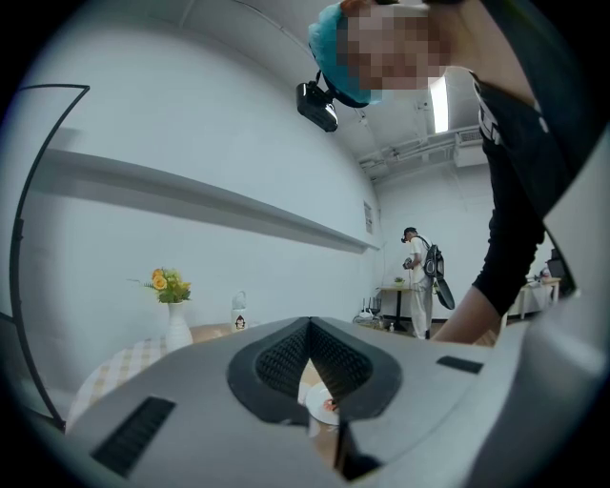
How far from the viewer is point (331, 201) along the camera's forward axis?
57.63 inches

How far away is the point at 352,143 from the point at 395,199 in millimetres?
1507

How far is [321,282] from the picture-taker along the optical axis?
1438mm

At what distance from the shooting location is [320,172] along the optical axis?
4.524ft

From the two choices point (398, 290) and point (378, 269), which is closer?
point (398, 290)

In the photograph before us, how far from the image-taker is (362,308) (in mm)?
2185

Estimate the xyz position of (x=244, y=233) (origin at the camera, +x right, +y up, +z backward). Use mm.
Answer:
(-403, 82, -893)

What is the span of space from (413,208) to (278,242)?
2.838 m

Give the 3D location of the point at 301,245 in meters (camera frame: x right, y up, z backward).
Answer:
(-0.042, 0.009, -1.278)

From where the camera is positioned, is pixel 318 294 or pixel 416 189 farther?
pixel 416 189

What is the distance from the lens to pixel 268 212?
3.227 feet

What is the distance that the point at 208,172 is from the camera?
1.971ft

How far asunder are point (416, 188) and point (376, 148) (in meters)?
1.257

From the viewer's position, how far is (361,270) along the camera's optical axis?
223.8 cm

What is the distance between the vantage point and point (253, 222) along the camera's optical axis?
3.111 feet

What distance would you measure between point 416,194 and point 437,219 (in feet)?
2.171

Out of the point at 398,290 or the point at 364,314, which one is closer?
the point at 364,314
